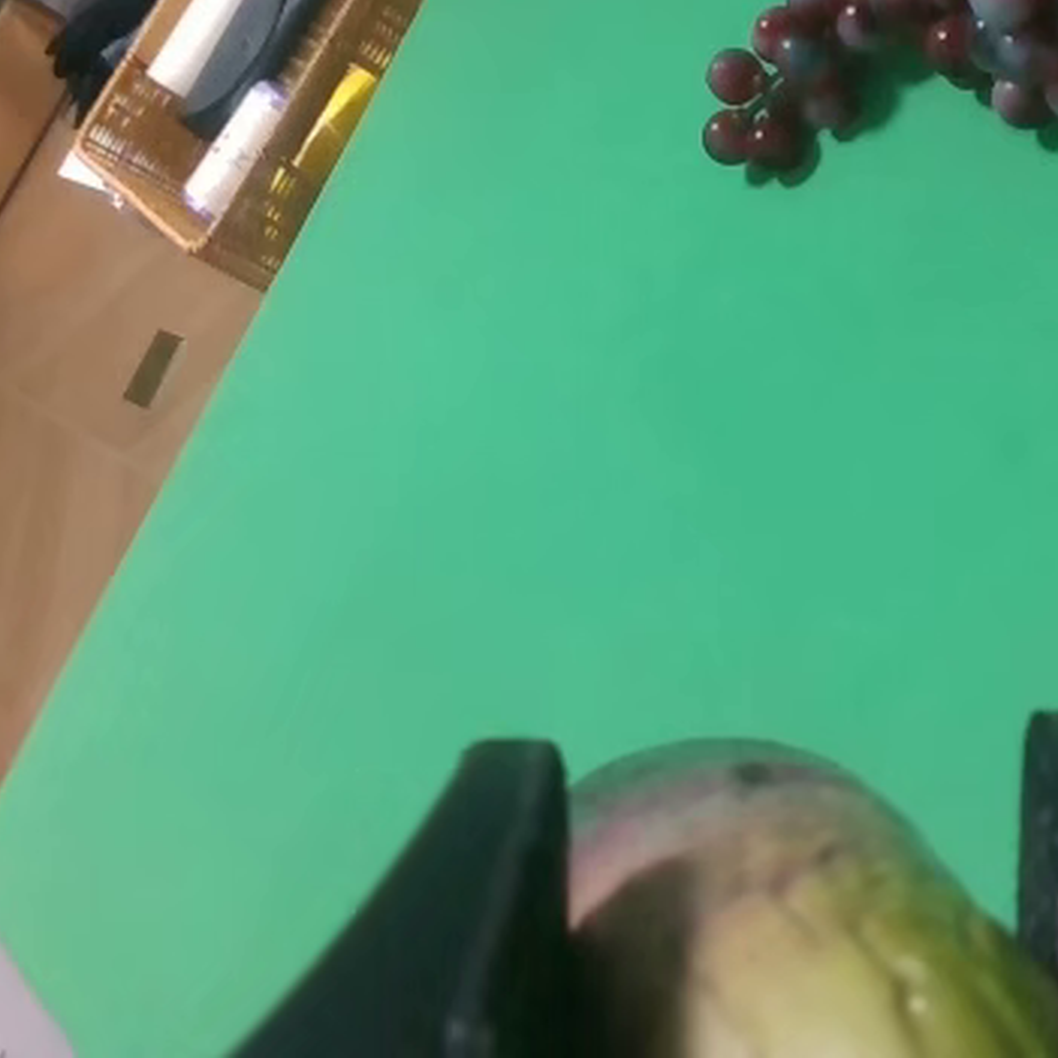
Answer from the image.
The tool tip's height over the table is 23.8 cm.
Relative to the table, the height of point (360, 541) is 0.0 cm.
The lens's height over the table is 32.6 cm.
